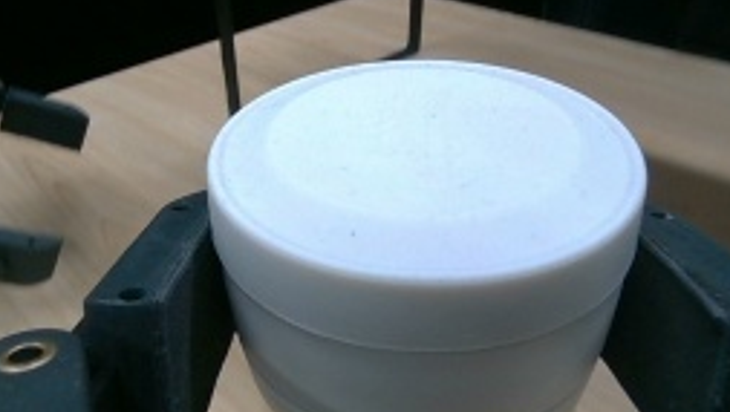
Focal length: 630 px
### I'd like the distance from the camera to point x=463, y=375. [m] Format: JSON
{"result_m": 0.068}

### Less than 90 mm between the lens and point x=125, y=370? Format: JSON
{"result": true}

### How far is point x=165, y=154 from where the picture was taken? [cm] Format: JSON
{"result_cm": 30.9}

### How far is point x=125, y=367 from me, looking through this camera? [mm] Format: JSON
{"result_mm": 68}

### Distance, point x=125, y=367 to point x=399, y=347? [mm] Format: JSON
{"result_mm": 30}

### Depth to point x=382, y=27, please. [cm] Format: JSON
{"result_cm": 46.3}

